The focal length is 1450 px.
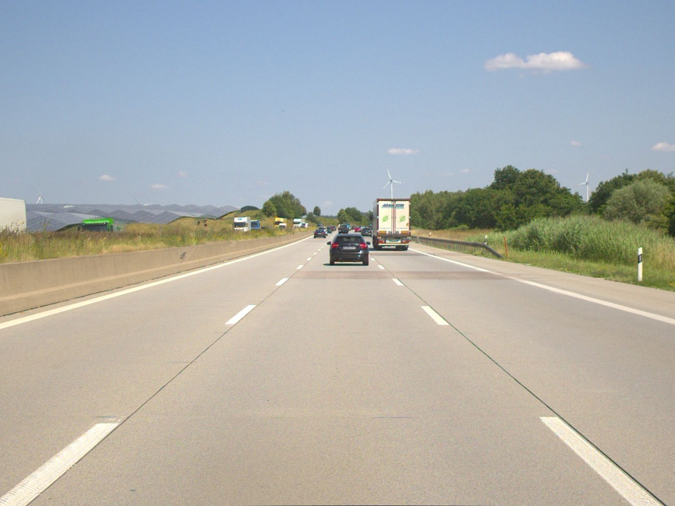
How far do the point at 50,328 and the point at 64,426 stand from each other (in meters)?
11.1

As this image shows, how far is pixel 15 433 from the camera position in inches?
427

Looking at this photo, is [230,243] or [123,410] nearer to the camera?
[123,410]

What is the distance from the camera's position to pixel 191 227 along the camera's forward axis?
205 feet

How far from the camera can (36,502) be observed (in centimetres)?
810

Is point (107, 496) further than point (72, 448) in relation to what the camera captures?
No

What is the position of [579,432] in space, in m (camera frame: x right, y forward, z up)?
(1.84, 10.99, -1.36)

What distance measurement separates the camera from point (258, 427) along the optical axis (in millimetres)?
11206

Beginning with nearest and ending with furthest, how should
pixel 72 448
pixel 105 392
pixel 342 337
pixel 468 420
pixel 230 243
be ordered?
1. pixel 72 448
2. pixel 468 420
3. pixel 105 392
4. pixel 342 337
5. pixel 230 243

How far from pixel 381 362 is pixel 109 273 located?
800 inches

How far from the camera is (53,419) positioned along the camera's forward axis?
1167 centimetres

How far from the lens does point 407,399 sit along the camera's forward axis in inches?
525

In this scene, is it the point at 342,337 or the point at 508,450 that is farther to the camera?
the point at 342,337

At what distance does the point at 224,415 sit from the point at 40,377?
3.63 m

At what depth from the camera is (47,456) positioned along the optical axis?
32.1ft

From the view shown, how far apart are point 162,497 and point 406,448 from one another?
2391mm

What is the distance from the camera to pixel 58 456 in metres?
9.76

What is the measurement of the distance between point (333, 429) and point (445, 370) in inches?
194

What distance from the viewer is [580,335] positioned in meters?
20.9

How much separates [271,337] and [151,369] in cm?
476

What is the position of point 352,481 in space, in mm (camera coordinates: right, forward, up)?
(88, 8821, -1387)

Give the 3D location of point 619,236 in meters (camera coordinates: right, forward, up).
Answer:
(13.00, 66.50, 0.75)

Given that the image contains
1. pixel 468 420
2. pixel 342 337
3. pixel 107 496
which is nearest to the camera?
pixel 107 496
